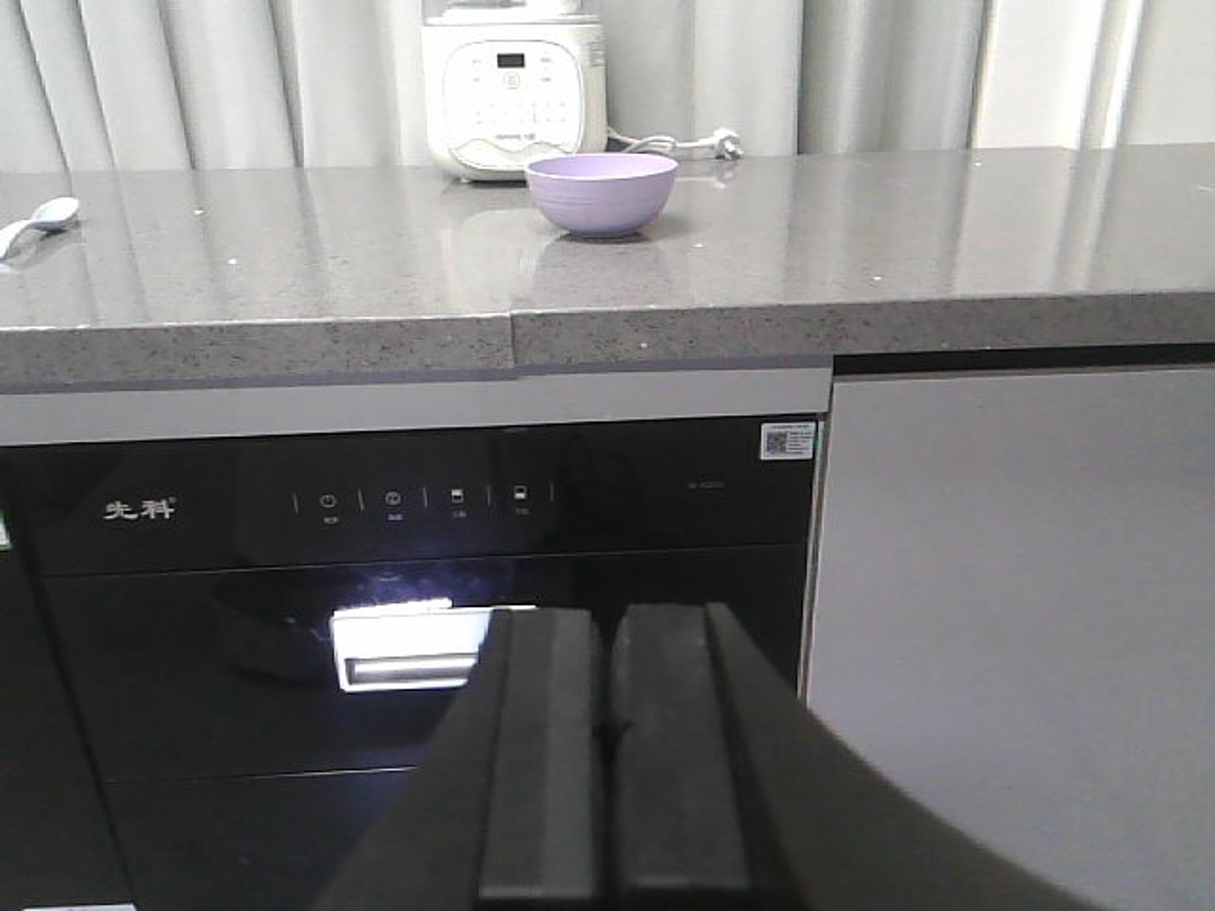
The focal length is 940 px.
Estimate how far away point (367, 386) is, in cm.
65.4
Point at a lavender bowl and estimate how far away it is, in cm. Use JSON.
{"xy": [604, 194], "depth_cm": 76.3}
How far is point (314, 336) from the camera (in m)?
0.628
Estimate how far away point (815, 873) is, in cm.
6.6
